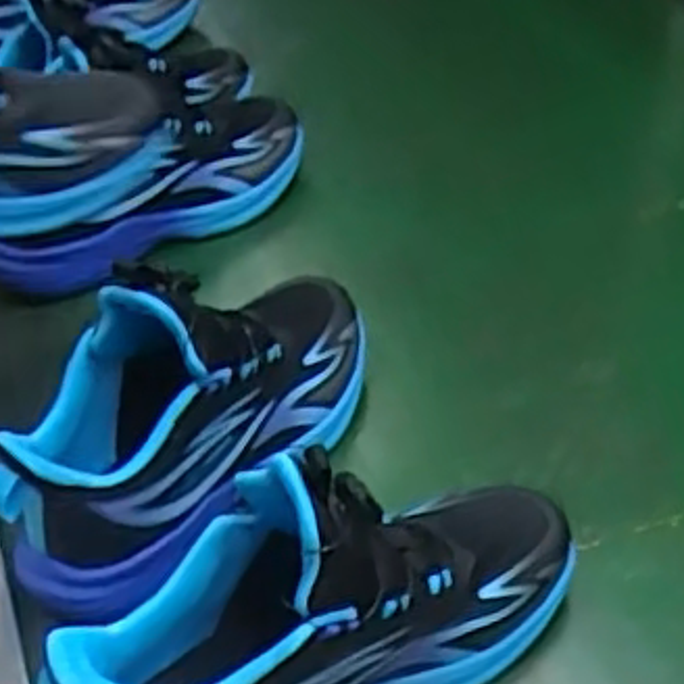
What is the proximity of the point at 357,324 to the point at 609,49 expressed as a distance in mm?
797

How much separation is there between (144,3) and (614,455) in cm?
68.1

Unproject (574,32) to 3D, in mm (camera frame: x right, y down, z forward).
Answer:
(286, -380, 1432)

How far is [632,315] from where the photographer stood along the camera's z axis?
80.9 cm

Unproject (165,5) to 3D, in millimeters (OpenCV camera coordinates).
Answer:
(-174, -332, 1160)

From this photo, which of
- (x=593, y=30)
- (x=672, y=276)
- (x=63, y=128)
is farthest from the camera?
(x=593, y=30)

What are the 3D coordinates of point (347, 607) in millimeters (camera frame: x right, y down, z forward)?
(2, 115, 504)

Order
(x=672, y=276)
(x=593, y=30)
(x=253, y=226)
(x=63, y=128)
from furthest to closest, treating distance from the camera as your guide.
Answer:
(x=593, y=30)
(x=253, y=226)
(x=672, y=276)
(x=63, y=128)

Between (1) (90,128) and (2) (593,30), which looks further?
(2) (593,30)

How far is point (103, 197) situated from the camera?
2.198 ft

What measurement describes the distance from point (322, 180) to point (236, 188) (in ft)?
0.29

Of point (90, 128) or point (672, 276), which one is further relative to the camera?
point (672, 276)

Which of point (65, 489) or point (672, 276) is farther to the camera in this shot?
point (672, 276)

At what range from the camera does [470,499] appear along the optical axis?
0.64 m

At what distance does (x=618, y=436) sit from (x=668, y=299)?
0.13 m

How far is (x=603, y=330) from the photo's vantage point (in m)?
0.80

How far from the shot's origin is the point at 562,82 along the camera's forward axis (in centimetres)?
145.3

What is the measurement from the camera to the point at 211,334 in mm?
657

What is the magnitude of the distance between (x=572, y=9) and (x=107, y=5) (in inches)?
23.30

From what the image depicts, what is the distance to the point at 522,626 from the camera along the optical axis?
1.968 ft

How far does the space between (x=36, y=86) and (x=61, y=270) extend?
0.23 metres

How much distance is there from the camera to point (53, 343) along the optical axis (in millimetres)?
847

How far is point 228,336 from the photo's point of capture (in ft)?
2.18
